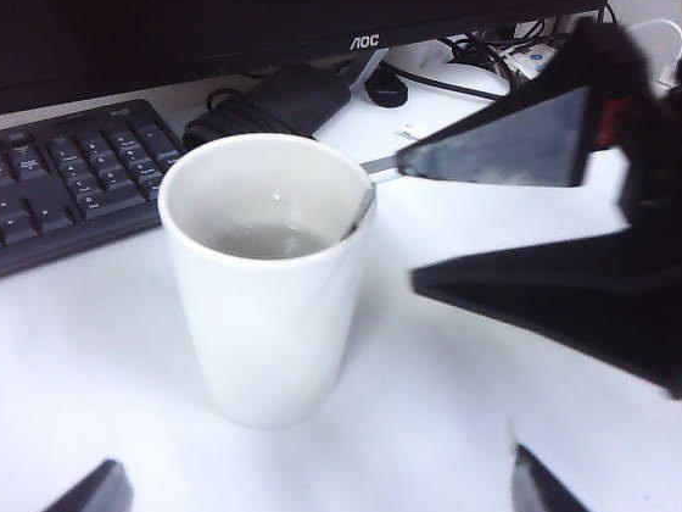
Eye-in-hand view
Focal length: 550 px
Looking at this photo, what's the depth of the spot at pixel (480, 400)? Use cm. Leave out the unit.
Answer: 29.5
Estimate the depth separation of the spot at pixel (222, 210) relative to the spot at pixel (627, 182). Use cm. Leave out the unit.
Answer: 6.4
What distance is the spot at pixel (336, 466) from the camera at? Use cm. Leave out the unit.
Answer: 26.4
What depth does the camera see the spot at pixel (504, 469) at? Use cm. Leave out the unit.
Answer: 26.8
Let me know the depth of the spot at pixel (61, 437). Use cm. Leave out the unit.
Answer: 26.6
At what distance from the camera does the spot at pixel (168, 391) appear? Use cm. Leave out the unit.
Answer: 28.7
